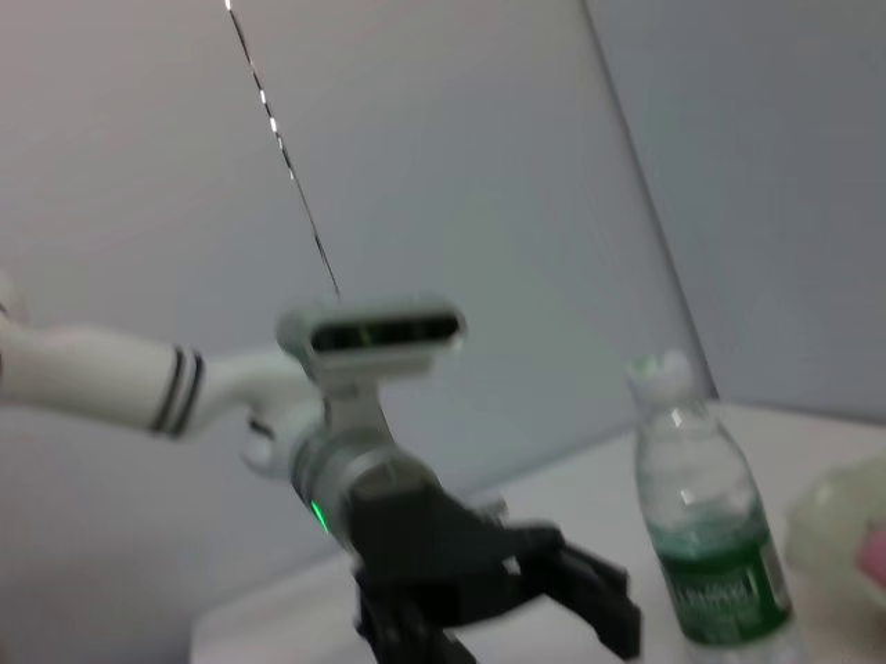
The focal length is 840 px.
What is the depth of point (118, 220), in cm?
79.9
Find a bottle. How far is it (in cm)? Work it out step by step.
Location: (706, 541)
Edge pixels: (647, 532), (759, 495)
Apparent size = √((759 - 647)² + (532 - 495)²) = 118 px
Actual size ≈ 5.9 cm
Depth = focal length × actual size / apparent size = 840 × 5.9 / 118 = 42.0 cm
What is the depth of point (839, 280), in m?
0.710
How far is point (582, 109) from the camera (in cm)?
92.2
